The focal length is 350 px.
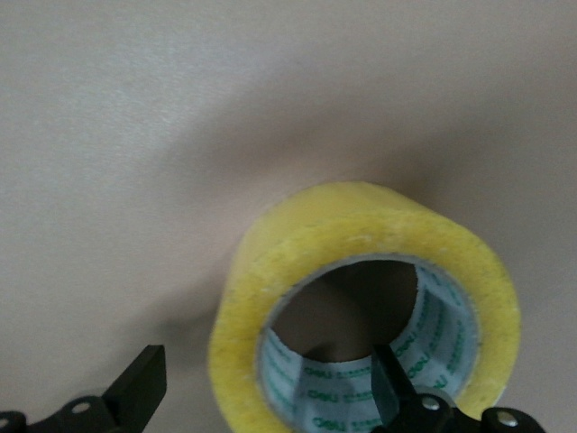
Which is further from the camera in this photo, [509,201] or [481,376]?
[509,201]

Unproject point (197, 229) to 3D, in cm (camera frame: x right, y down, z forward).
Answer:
(-3.9, 0.4, 14.4)

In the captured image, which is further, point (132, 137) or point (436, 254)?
point (132, 137)

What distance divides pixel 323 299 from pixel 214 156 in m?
0.078

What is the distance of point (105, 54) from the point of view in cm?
12.5

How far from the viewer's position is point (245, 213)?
0.144 metres

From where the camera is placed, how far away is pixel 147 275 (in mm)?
148

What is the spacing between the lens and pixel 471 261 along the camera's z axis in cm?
10.8

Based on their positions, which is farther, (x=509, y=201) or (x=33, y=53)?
(x=509, y=201)

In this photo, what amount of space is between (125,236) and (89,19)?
8.0cm

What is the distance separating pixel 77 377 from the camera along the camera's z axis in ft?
0.518

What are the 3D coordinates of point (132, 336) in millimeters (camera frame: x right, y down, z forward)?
(-71, 52, 155)

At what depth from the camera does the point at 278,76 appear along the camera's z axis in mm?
132

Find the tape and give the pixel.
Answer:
(361, 262)

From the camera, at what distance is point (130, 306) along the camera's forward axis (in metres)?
0.151

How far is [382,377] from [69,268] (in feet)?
0.435

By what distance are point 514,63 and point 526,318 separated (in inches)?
4.65

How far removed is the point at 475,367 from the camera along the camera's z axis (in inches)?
4.81
